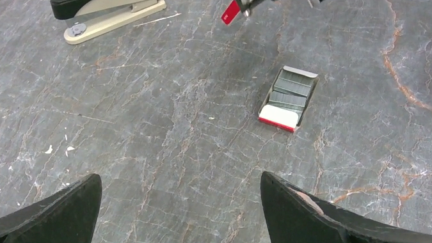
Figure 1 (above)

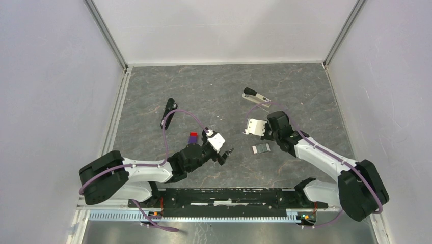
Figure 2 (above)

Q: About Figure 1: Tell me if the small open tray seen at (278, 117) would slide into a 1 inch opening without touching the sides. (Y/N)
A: N
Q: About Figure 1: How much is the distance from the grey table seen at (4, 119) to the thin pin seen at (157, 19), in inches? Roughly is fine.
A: Around 10 inches
